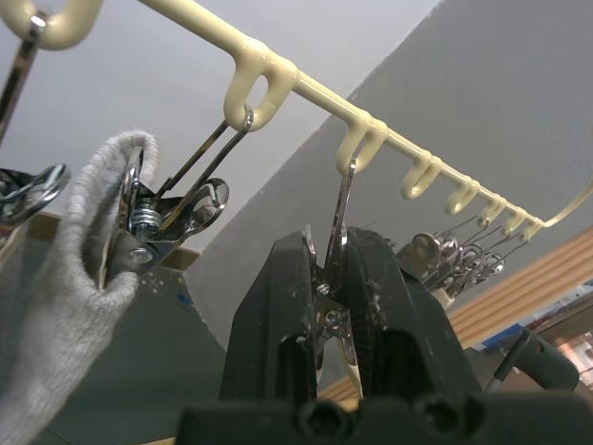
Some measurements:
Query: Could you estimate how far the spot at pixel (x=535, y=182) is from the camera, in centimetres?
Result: 61.4 cm from the camera.
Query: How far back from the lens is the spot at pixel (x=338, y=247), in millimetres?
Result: Looks like 93 mm.
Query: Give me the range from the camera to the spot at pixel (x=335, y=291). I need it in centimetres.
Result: The depth is 9.6 cm.
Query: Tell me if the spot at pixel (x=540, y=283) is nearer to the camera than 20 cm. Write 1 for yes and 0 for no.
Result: 0
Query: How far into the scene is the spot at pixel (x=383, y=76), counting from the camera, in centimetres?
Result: 87.8 cm from the camera.
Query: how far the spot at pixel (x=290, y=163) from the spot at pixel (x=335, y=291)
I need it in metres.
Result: Estimated: 0.936 m.
